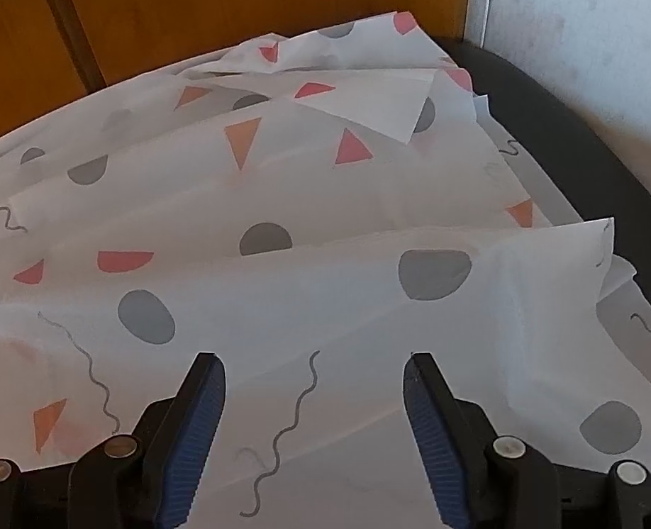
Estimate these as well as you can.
[request] Range to the spot at pixel (627, 418), in inches? Tell me briefly.
[reply] I'd estimate 5.8 inches.
[request] Depth reading at the spot at pixel (618, 0), in inches? Tell me briefly.
[reply] About 9.3 inches.
[request] How far off is the spot at pixel (225, 168) from the spot at pixel (71, 394), in inches? Tell me briefly.
[reply] 6.5 inches or so.
[request] What's the camera depth reading for the spot at pixel (71, 394), in inches? Tell me briefly.
[reply] The depth is 8.0 inches.
[request] Let me know the depth of the spot at pixel (259, 141). (Unit: inches) Tell me briefly.
[reply] Roughly 10.6 inches.
